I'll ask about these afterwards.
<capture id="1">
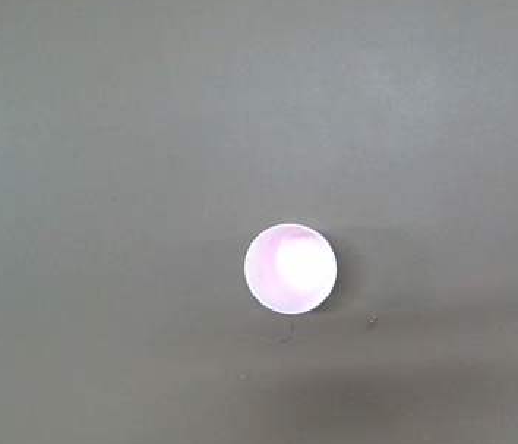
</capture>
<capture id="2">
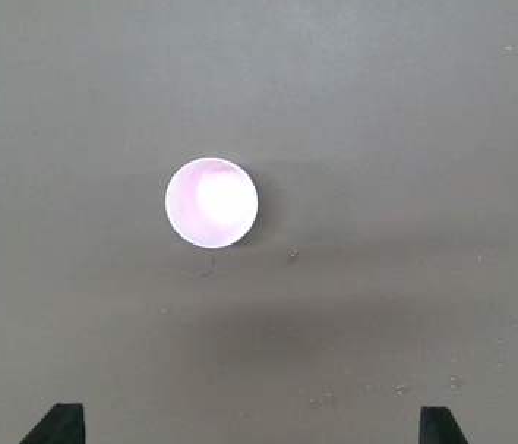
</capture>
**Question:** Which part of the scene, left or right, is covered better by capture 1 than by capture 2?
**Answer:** left

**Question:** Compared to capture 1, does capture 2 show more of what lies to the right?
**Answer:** yes

